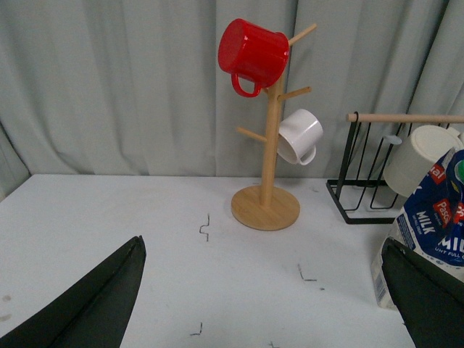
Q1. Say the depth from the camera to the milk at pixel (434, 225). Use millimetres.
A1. roughly 297mm

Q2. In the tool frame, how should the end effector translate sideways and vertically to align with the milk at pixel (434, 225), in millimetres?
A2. right by 201mm; down by 122mm

